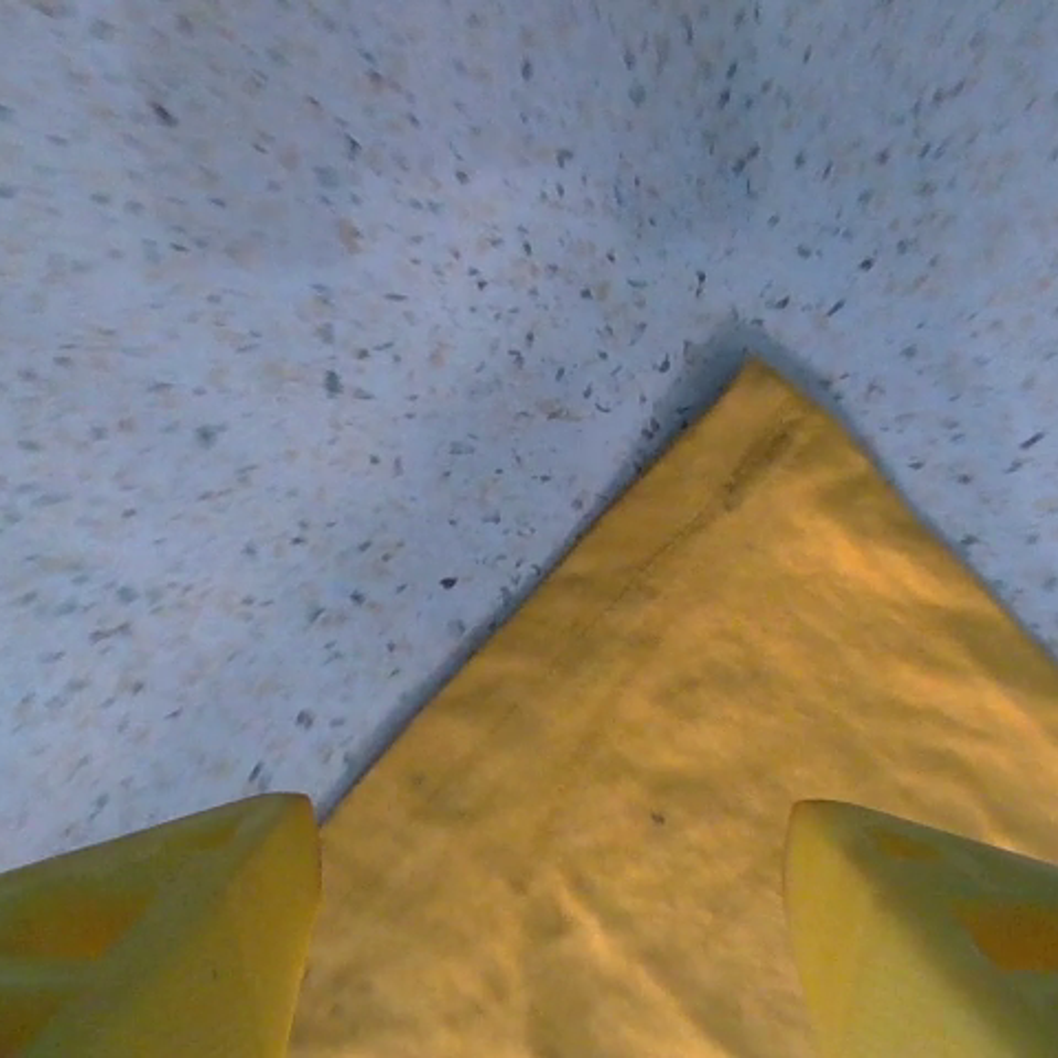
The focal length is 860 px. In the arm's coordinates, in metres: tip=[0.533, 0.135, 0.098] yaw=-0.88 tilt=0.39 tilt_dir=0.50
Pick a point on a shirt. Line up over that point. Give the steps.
Shirt: at (759, 640)
Spot straight below the gripper: (520, 666)
Error right in the picture ≈ 0.049 m
Error up in the picture ≈ 0.005 m
Picture right, in the arm's axes = (cos(yaw), sin(yaw)) = (cos(-0.88), sin(-0.88)) = (0.637, -0.771)
Picture up, in the arm's axes = (-sin(yaw), cos(yaw)) = (0.771, 0.637)
Move = error right × picture right + error up × picture up = 0.049 × (0.637, -0.771) + 0.005 × (0.771, 0.637) = (0.035, -0.035) m
Goal = tip + move = (0.533, 0.135) + (0.035, -0.035) = (0.568, 0.100) m
Length of the move = √(0.035² + (-0.035)²) = 0.049 m
Lined up before moving (within 0.02 m)? 0.049 ≥ 0.02, so no
